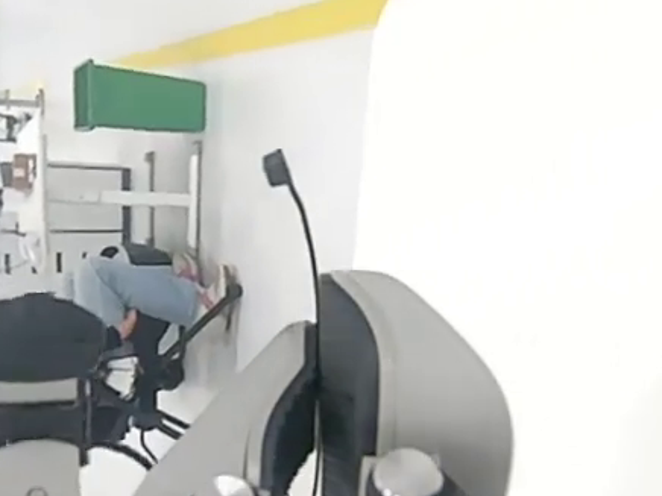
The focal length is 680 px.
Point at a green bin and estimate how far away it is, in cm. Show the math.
Pixel: (110, 97)
Opposite edges: (73, 95), (204, 98)
Span in pixels = sqrt((204 - 73)^2 + (98 - 95)^2) = 131 px
Real span ≈ 46.3 cm
Depth = focal length * real span / span in pixels = 680 * 46.3 / 131 = 240.3 cm
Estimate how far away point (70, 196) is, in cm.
272.1
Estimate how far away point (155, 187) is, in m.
3.21
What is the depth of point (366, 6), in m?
1.68
